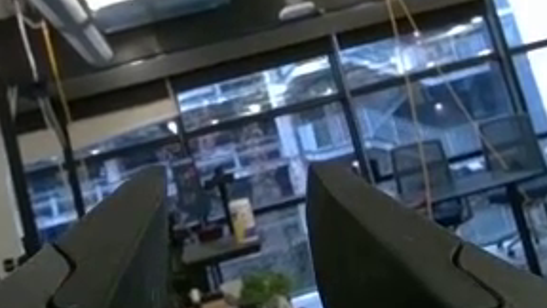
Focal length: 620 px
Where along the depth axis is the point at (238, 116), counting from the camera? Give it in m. 5.28 m
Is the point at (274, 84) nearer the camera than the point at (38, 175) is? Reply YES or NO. NO
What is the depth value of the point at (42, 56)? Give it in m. 5.18 m
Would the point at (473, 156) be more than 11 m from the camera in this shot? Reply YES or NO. NO
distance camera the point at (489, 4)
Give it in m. 5.36 m
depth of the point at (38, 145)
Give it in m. 4.65 m
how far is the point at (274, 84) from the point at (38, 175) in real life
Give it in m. 2.08 m
